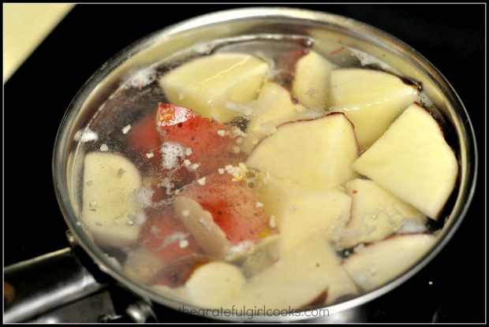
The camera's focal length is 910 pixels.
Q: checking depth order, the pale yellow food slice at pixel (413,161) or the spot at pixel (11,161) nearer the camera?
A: pale yellow food slice at pixel (413,161)
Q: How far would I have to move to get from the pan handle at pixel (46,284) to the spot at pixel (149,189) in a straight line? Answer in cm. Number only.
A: 6.4
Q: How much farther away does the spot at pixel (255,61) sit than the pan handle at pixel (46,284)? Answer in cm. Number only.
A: 8.9
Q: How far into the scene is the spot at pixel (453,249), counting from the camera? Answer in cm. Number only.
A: 44.4
